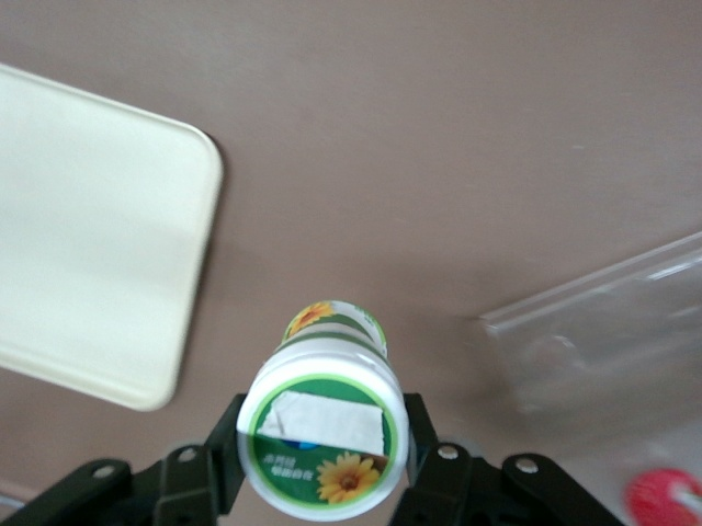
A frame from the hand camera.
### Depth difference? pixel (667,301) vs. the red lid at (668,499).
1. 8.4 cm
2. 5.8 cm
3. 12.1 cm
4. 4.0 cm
1. 8.4 cm

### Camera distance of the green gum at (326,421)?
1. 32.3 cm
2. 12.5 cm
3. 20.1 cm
2. 12.5 cm

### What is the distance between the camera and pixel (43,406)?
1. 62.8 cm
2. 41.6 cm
2. 41.6 cm

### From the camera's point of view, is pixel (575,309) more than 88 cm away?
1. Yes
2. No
2. No

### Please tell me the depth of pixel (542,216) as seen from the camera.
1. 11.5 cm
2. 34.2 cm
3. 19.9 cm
2. 34.2 cm

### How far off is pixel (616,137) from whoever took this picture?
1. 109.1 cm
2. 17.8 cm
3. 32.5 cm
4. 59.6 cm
3. 32.5 cm

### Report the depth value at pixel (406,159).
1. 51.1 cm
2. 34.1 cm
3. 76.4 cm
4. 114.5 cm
2. 34.1 cm

